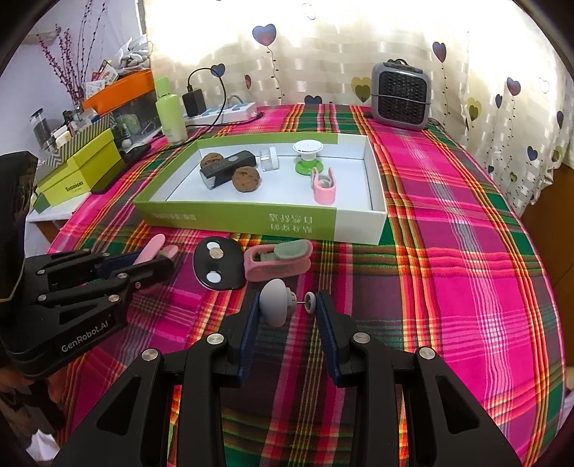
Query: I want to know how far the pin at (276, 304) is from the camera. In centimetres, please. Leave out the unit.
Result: 10.8
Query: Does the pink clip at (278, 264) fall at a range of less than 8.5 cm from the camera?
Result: no
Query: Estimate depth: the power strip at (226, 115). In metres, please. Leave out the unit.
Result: 0.424
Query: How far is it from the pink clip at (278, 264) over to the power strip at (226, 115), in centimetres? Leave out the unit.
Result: 42.7
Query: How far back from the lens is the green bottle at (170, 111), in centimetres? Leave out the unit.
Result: 33.9
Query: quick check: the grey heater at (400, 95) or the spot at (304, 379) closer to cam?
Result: spot at (304, 379)
